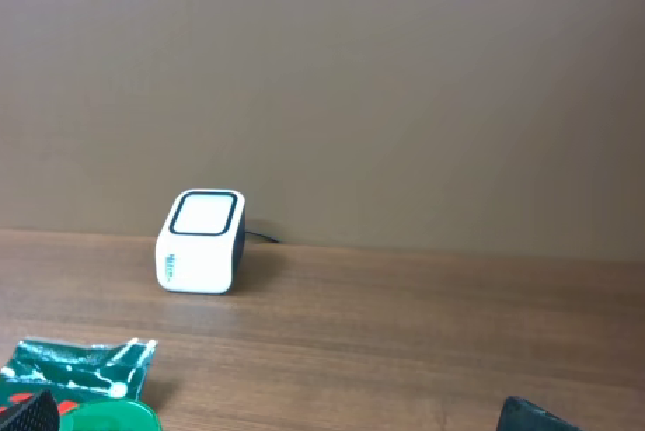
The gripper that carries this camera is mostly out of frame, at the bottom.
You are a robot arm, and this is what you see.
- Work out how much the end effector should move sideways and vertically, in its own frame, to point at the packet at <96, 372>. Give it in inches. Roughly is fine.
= left: 6; down: 7
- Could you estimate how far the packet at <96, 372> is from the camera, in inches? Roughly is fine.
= 14
